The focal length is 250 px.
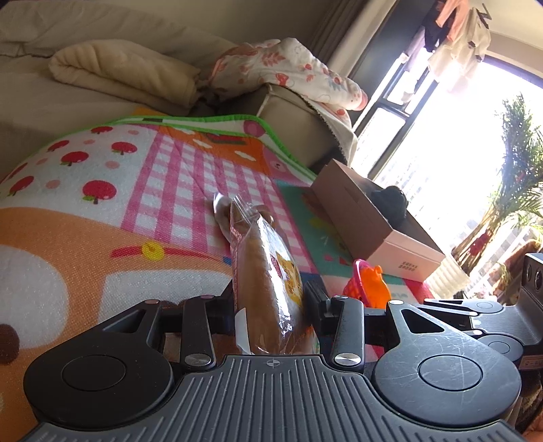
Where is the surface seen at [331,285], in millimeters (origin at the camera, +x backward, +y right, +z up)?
(-256, 62, -63)

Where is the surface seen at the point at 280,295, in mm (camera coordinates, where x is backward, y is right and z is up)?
(-105, 3, -30)

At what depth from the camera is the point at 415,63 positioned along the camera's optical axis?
1962 millimetres

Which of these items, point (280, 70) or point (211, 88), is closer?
point (280, 70)

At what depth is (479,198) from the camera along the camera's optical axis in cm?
170.5

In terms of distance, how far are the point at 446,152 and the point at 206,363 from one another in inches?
109.80

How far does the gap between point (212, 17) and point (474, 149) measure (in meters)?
2.393

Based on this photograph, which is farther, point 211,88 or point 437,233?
point 437,233

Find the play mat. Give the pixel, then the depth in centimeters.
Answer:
[176, 177], 25.3 centimeters

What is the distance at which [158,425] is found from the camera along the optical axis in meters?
0.036

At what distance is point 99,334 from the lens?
6.1cm

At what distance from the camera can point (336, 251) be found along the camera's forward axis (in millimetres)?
317

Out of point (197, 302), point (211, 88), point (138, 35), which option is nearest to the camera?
point (197, 302)

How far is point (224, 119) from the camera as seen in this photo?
45.0 cm

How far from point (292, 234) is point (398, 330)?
0.228 m

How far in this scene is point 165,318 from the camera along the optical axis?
85mm

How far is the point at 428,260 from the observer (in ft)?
1.169

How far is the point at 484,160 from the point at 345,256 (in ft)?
7.807
